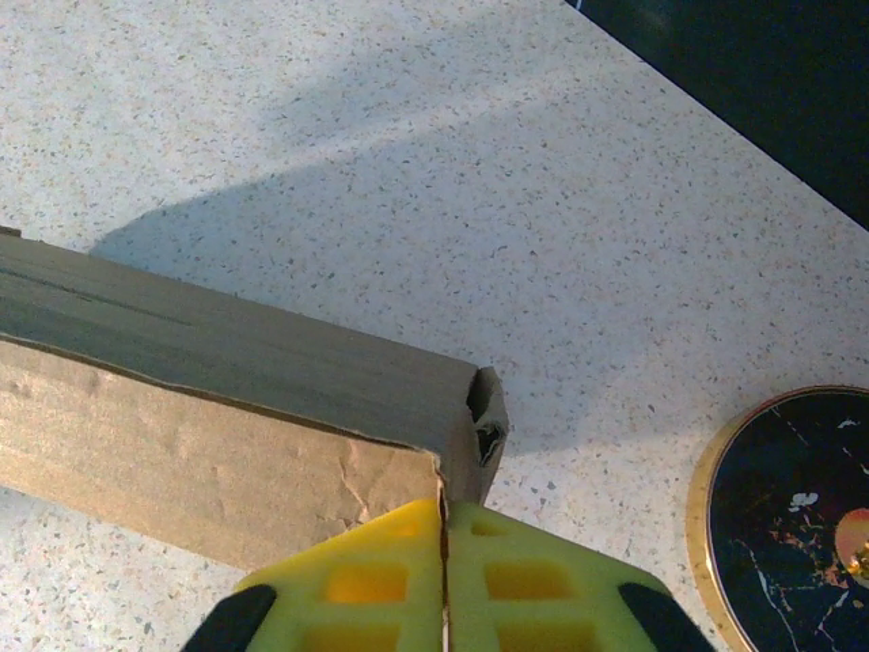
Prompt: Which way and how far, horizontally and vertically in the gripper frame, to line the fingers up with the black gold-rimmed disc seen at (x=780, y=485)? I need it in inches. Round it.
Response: Right: 6 inches, down: 4 inches

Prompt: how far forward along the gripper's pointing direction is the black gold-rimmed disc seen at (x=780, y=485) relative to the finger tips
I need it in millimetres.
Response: Approx. 126 millimetres

